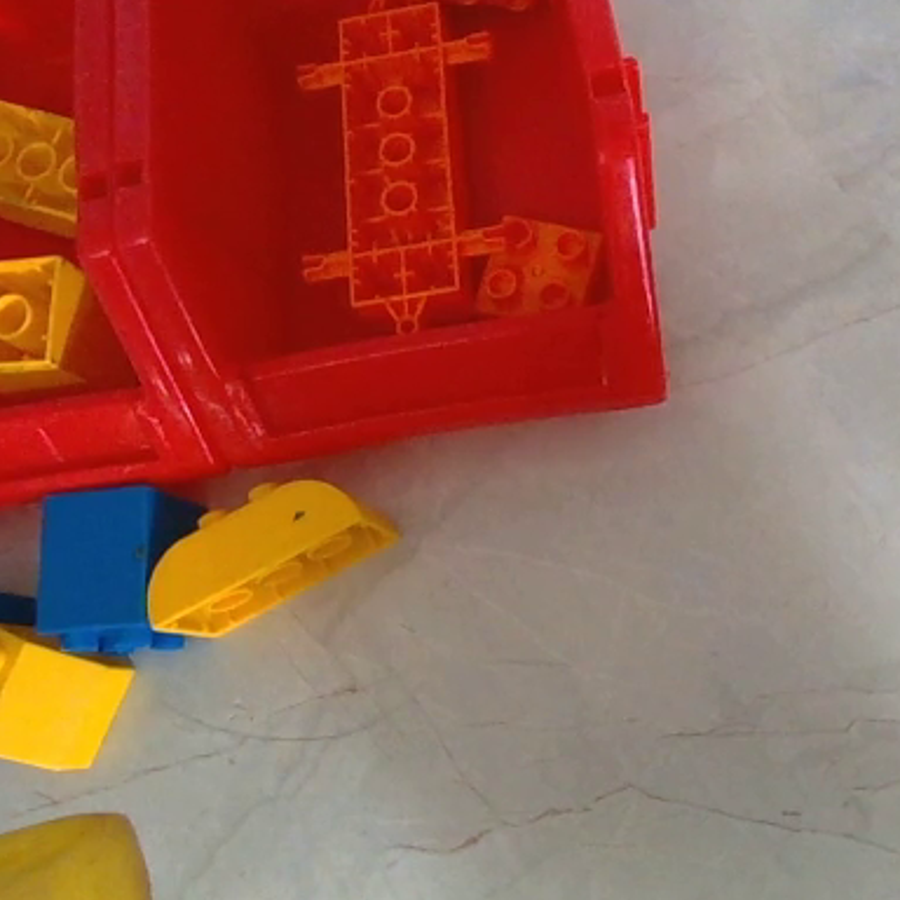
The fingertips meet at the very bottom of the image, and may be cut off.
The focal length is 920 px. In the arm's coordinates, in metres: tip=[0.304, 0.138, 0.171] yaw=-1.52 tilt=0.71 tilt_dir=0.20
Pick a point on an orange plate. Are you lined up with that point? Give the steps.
Orange plate: at (404, 172)
Going straight down, the gripper lands at: (670, 790)
Error right in the picture: about -0.070 m
Error up in the picture: about 0.173 m
Picture right, in the arm's axes = (cos(yaw), sin(yaw)) = (cos(-1.52), sin(-1.52)) = (0.051, -0.999)
Picture up, in the arm's axes = (-sin(yaw), cos(yaw)) = (0.999, 0.051)
Move = error right * picture right + error up * picture up = -0.070 * (0.051, -0.999) + 0.173 * (0.999, 0.051) = (0.169, 0.079) m
Goal = tip + move = (0.304, 0.138) + (0.169, 0.079) = (0.473, 0.217) m
Length of the move = sqrt(0.169^2 + 0.079^2) = 0.187 m
Lined up (within 0.02 m)? 0.187 >= 0.02, so no
